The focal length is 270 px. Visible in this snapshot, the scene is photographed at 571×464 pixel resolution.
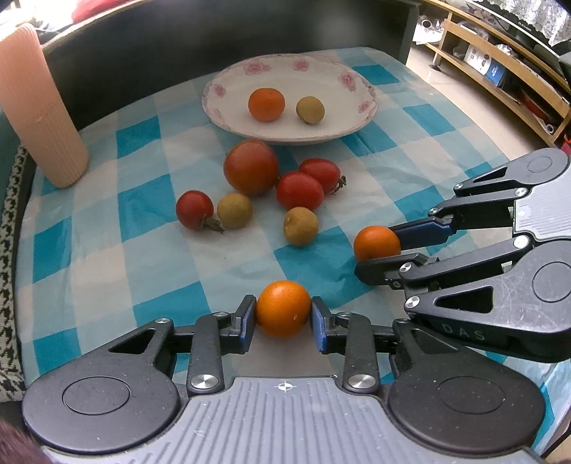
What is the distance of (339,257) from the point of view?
7.44 inches

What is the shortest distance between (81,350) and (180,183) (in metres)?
0.163

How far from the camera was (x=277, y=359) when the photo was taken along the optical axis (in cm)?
15.4

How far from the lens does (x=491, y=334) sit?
66 millimetres

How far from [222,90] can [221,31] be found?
9.8cm

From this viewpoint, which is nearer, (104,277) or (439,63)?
(104,277)

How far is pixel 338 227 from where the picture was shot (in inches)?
7.93

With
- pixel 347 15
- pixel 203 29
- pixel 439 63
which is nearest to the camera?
pixel 203 29

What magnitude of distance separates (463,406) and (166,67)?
0.394m

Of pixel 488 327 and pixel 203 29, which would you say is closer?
pixel 488 327

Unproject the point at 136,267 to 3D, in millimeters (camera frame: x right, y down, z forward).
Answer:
(-112, 20, 180)

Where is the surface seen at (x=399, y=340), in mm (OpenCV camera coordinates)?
(41, 35, 84)

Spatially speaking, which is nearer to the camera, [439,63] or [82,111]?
[82,111]

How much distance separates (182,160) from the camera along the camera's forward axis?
234mm

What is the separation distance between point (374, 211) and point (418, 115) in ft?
0.575

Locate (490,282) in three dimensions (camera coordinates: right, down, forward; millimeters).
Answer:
(76, 15, 76)

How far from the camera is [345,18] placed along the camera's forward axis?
0.966ft

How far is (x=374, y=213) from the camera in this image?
20.8 centimetres

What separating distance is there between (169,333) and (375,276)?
0.399ft

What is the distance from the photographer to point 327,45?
333mm

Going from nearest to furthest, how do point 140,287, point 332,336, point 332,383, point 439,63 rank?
1. point 332,383
2. point 332,336
3. point 140,287
4. point 439,63

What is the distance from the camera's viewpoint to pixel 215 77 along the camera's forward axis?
0.831ft

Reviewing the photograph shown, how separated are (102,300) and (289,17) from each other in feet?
1.291
